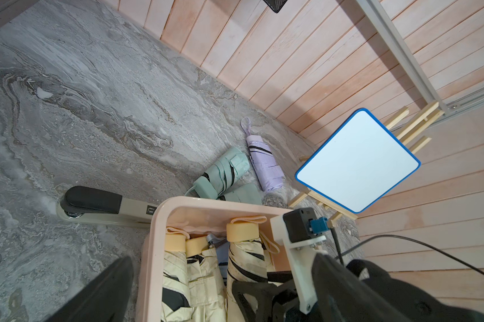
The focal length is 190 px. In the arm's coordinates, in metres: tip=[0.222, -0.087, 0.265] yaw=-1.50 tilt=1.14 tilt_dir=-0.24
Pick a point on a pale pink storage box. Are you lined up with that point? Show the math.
Pale pink storage box: at (158, 216)
Going straight down, the gripper lands at: (152, 274)
Gap right in the image ≈ -0.004 m
Gap up in the image ≈ 0.048 m
Image right, in the arm's axes = (cos(yaw), sin(yaw)) = (cos(-1.50), sin(-1.50)) = (0.071, -0.997)
Image up, in the arm's axes = (-sin(yaw), cos(yaw)) = (0.997, 0.071)
Move = gap right × image right + gap up × image up = -0.004 × (0.071, -0.997) + 0.048 × (0.997, 0.071) = (0.048, 0.007) m
Target = tip + move = (0.222, -0.087) + (0.048, 0.007) = (0.270, -0.080) m
Distance to move = √(0.048² + 0.007²) = 0.049 m
Lined up (within 0.02 m)? 0.049 ≥ 0.02, so no
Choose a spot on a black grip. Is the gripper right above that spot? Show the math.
Black grip: at (92, 204)
Going straight down, the gripper lands at: (152, 274)
Gap right in the image ≈ -0.065 m
Gap up in the image ≈ 0.074 m
Image right, in the arm's axes = (cos(yaw), sin(yaw)) = (cos(-1.50), sin(-1.50)) = (0.071, -0.997)
Image up, in the arm's axes = (-sin(yaw), cos(yaw)) = (0.997, 0.071)
Move = gap right × image right + gap up × image up = -0.065 × (0.071, -0.997) + 0.074 × (0.997, 0.071) = (0.069, 0.070) m
Target = tip + move = (0.222, -0.087) + (0.069, 0.070) = (0.291, -0.017) m
Distance to move = √(0.069² + 0.070²) = 0.098 m
Lined up (within 0.02 m)? 0.098 ≥ 0.02, so no
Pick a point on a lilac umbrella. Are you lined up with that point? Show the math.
Lilac umbrella: at (265, 166)
Going straight down, the gripper lands at: (152, 274)
Gap right in the image ≈ 0.283 m
Gap up in the image ≈ 0.245 m
Image right, in the arm's axes = (cos(yaw), sin(yaw)) = (cos(-1.50), sin(-1.50)) = (0.071, -0.997)
Image up, in the arm's axes = (-sin(yaw), cos(yaw)) = (0.997, 0.071)
Move = gap right × image right + gap up × image up = 0.283 × (0.071, -0.997) + 0.245 × (0.997, 0.071) = (0.264, -0.265) m
Target = tip + move = (0.222, -0.087) + (0.264, -0.265) = (0.486, -0.352) m
Distance to move = √(0.264² + (-0.265)²) = 0.374 m
Lined up (within 0.02 m)? 0.374 ≥ 0.02, so no
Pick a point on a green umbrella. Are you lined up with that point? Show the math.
Green umbrella: at (220, 175)
Going straight down, the gripper lands at: (152, 274)
Gap right in the image ≈ 0.143 m
Gap up in the image ≈ 0.181 m
Image right, in the arm's axes = (cos(yaw), sin(yaw)) = (cos(-1.50), sin(-1.50)) = (0.071, -0.997)
Image up, in the arm's axes = (-sin(yaw), cos(yaw)) = (0.997, 0.071)
Move = gap right × image right + gap up × image up = 0.143 × (0.071, -0.997) + 0.181 × (0.997, 0.071) = (0.191, -0.130) m
Target = tip + move = (0.222, -0.087) + (0.191, -0.130) = (0.413, -0.217) m
Distance to move = √(0.191² + (-0.130)²) = 0.231 m
Lined up (within 0.02 m)? 0.231 ≥ 0.02, so no
